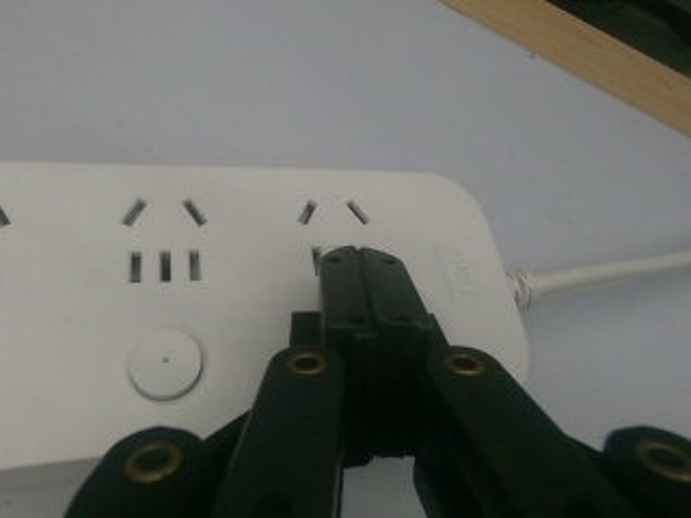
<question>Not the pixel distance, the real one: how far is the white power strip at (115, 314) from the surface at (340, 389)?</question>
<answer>5.8 centimeters</answer>
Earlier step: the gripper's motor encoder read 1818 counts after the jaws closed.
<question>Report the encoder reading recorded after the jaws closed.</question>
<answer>The encoder read 1818 counts after the jaws closed.</answer>
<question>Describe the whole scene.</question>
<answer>A white power strip with slotted outlets and a round button lies on a pale bluish-grey surface, its white cord running off to the right. A black gripper with brass-coloured joints reaches in from the bottom, its jaws together in front of part of the strip. A strip of light wood crosses the top right corner.</answer>
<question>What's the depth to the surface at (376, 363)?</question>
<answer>7.7 centimeters</answer>
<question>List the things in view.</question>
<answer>In view are a white power strip with its cord, a black gripper, a pale bluish-grey surface and a light wooden edge.</answer>
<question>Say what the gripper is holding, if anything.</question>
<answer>The gripper doesn't appear to be holding anything, as its jaws are together with nothing visible between them.</answer>
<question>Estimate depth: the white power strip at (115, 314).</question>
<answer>9.7 centimeters</answer>
